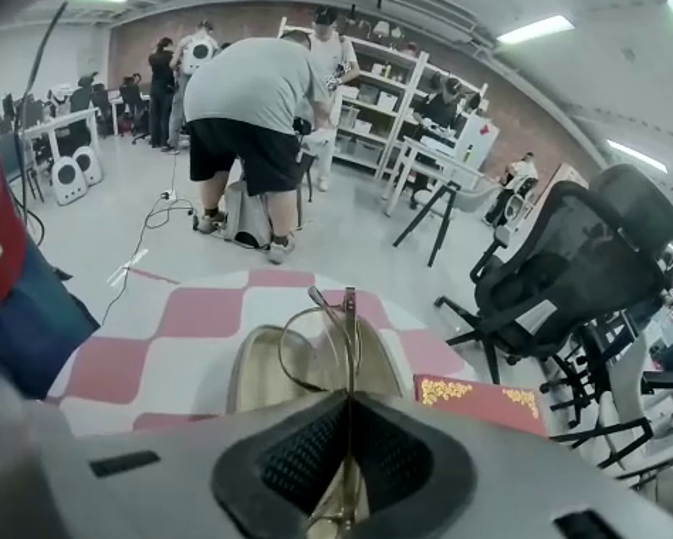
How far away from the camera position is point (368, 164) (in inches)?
124.32

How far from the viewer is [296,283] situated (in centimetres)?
27.4

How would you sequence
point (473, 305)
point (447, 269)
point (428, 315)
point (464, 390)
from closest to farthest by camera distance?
point (464, 390) < point (428, 315) < point (473, 305) < point (447, 269)

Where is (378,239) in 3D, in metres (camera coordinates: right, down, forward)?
(0.359, -0.261, 1.811)

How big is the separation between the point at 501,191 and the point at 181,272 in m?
4.543

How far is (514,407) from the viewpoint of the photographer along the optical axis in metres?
0.143

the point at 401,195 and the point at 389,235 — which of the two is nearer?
the point at 389,235

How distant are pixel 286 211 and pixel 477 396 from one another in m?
1.162

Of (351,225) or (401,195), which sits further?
(401,195)

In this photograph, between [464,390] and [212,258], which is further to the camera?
[212,258]

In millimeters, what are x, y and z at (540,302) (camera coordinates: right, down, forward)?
(754, 108, 589)

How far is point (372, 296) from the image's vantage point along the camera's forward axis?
29.0cm

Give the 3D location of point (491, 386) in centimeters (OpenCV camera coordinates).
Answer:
(14.9, 11.1, 15.7)

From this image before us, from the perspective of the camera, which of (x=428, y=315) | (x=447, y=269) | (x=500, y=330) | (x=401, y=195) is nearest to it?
(x=500, y=330)

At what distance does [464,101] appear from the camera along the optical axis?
2434 millimetres

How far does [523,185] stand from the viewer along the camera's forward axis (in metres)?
2.675

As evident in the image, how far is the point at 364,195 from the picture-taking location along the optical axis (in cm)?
251.2

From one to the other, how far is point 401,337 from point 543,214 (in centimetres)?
70.1

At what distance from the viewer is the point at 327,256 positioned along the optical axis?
147.5 centimetres

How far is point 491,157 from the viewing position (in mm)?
3117

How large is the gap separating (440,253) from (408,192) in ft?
5.029

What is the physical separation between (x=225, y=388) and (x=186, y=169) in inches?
100.49

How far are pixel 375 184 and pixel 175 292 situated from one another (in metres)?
3.119
